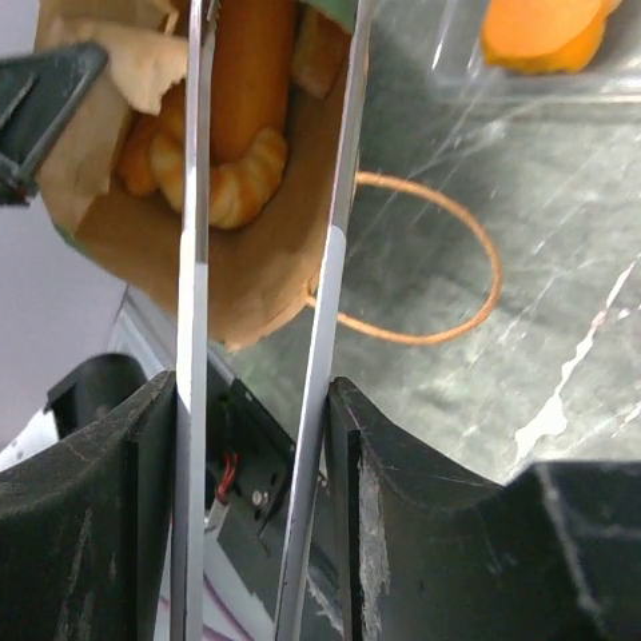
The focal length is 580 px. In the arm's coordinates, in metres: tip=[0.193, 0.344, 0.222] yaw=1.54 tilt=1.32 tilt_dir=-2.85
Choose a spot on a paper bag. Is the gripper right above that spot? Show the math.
Paper bag: at (88, 200)
Going straight down, the gripper lands at: (612, 436)
Error right in the picture ~ -0.183 m
Error up in the picture ~ 0.136 m
Picture right, in the arm's axes = (cos(yaw), sin(yaw)) = (cos(1.54), sin(1.54)) = (0.031, 1.000)
Picture up, in the arm's axes = (-sin(yaw), cos(yaw)) = (-1.000, 0.031)
Move = error right * picture right + error up * picture up = -0.183 * (0.031, 1.000) + 0.136 * (-1.000, 0.031) = (-0.142, -0.179) m
New position = tip + move = (0.193, 0.344) + (-0.142, -0.179) = (0.051, 0.165) m
Length of the move = sqrt((-0.142)**2 + (-0.179)**2) = 0.228 m
Lined up (within 0.02 m)? 0.228 >= 0.02, so no
